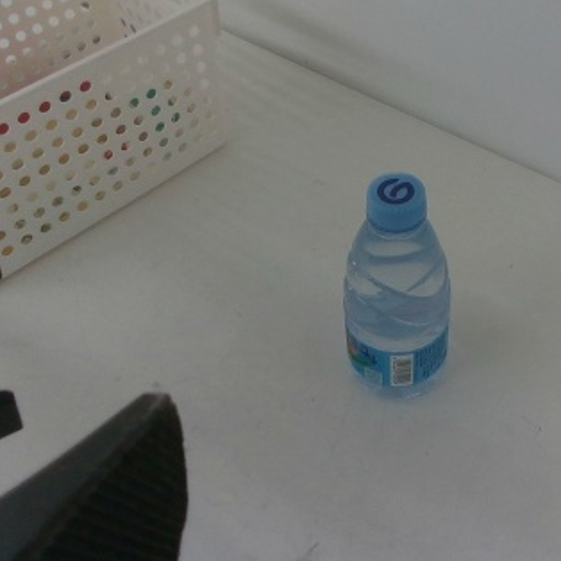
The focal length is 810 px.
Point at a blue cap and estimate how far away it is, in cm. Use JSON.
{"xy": [397, 195], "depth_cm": 42.2}
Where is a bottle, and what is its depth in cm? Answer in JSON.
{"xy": [397, 284], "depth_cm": 44.0}
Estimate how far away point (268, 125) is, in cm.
72.0
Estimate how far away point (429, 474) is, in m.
0.490
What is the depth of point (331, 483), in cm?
48.5
